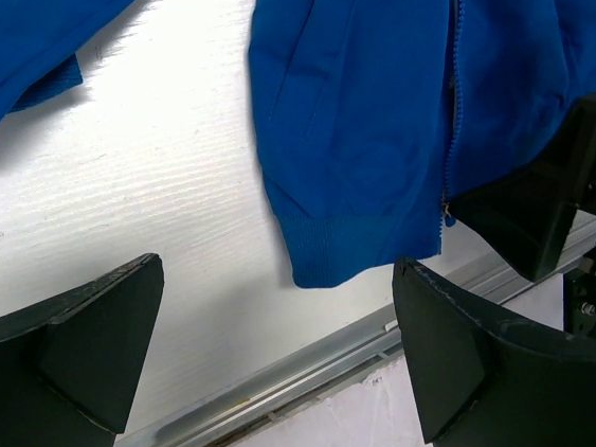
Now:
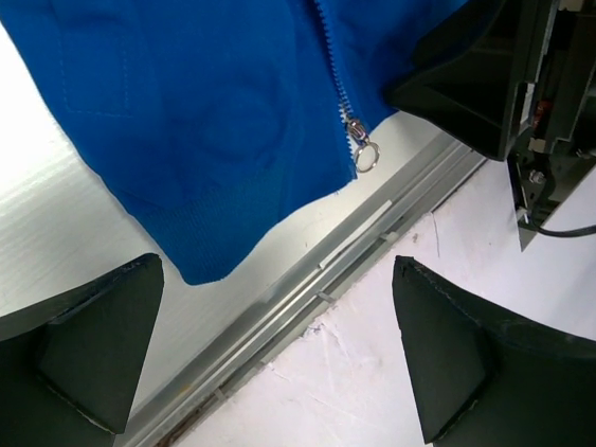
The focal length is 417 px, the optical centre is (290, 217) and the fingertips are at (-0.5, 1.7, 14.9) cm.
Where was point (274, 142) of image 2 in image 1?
[398, 194]
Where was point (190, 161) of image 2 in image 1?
[337, 186]
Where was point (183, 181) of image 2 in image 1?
[328, 199]
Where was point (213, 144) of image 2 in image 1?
[357, 179]
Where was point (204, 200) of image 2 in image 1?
[337, 219]
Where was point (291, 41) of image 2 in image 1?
[434, 125]
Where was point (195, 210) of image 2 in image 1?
[328, 224]
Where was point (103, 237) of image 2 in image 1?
[246, 232]
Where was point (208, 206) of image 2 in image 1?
[338, 224]
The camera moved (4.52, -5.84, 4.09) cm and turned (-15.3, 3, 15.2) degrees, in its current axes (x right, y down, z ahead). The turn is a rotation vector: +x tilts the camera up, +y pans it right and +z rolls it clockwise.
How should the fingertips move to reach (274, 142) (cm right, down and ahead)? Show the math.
In image 1: (398, 194)
Lens distortion: small
Corrected for the turn = (398, 194) rotated by (15.3, -3, -15.2) degrees = (355, 53)
Disparity in y = 53 - 142 = -89 px
Pixels from centre = 53 - 217 = -164 px
Depth = (focal length * move down - pixels from centre * move ahead) / disparity = (417 * (-5.84) - (-164) * 4.09) / (-89) = (-2435.28 - (-670.76)) / (-89) = -1764.52 / (-89) = 19.8 cm
Right of the camera = (x - centre x) * depth / focal length = (274 - 290) * 19.8 / 417 = -0.8 cm
Down from the camera = (y - centre y) * depth / focal length = (142 - 217) * 19.8 / 417 = -3.6 cm
Offset = (right, down, depth) - fingertips = (-0.8, -3.6, 19.8) - (-0.5, 1.7, 14.9) = (-0.3, -5.3, 4.9) cm
Between the fingers? no
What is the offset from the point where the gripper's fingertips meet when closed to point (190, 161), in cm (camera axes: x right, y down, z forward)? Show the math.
In image 1: (337, 186)
Lens distortion: small
Corrected for the turn = (337, 186) rotated by (15.3, -3, -15.2) degrees = (292, 61)
Disparity in x = 292 - 190 = 102 px
Pixels from centre = 292 - 290 = 2 px
Depth = (focal length * move right - pixels from centre * move ahead) / disparity = (417 * 4.52 - 2 * 4.09) / 102 = (1884.84 - 8.18) / 102 = 1876.66 / 102 = 18.4 cm
Right of the camera = (x - centre x) * depth / focal length = (190 - 290) * 18.4 / 417 = -4.4 cm
Down from the camera = (y - centre y) * depth / focal length = (161 - 217) * 18.4 / 417 = -2.5 cm
Offset = (right, down, depth) - fingertips = (-4.4, -2.5, 18.4) - (-0.5, 1.7, 14.9) = (-3.9, -4.2, 3.5) cm
Between the fingers? no
